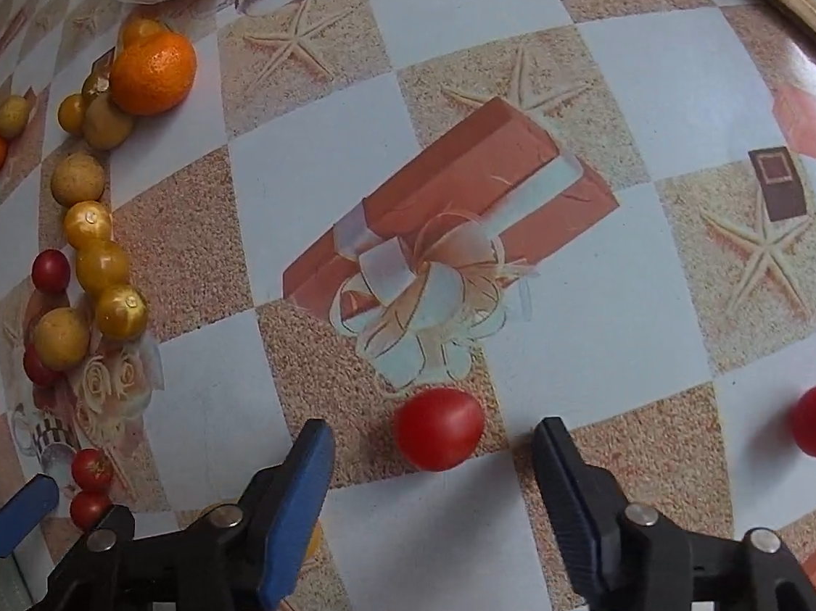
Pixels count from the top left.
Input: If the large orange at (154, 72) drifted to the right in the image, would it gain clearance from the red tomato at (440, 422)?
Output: No
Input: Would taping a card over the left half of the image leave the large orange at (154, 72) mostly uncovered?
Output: No
